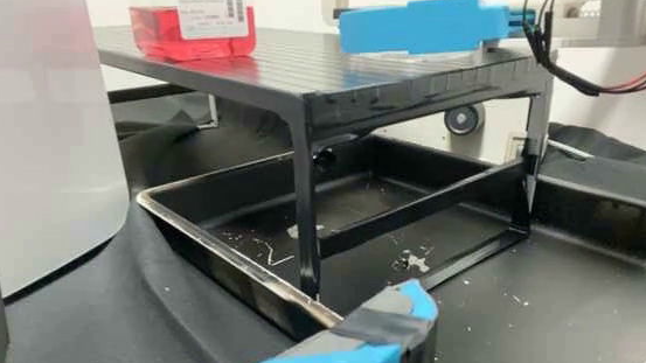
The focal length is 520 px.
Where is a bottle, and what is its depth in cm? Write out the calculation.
Pixel: (190, 11)
Endpoints: (130, 12), (247, 2)
Apparent size = sqrt((247 - 130)^2 + (12 - 2)^2) = 117 px
Actual size ≈ 8.4 cm
Depth = focal length * actual size / apparent size = 520 * 8.4 / 117 = 37.3 cm
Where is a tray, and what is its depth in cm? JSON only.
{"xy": [567, 329], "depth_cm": 33.2}
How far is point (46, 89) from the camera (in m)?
0.358
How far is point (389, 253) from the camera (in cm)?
42.4
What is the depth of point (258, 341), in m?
0.320
